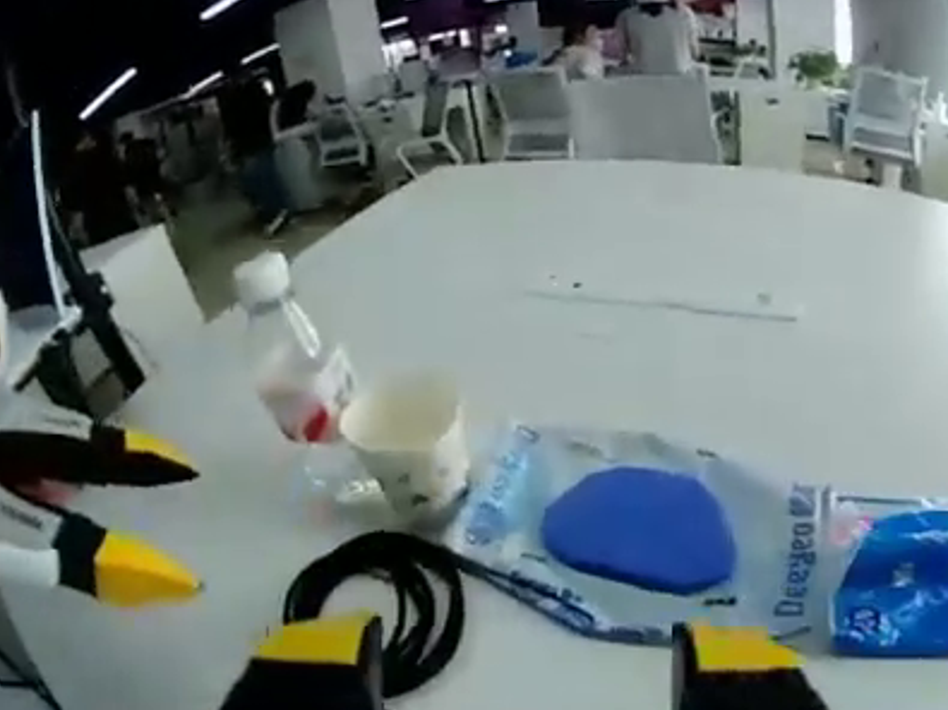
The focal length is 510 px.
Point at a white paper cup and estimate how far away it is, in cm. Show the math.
Location: (399, 425)
Edges: (379, 384), (458, 496)
Span in the image = √((458 - 379)² + (496 - 384)²) = 137 px
Actual span ≈ 8.3 cm
Distance from the camera = focal length × actual span / span in the image = 510 × 8.3 / 137 = 30.9 cm
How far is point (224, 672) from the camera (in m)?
0.239
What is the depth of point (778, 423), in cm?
33.6
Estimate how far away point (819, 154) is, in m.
2.417
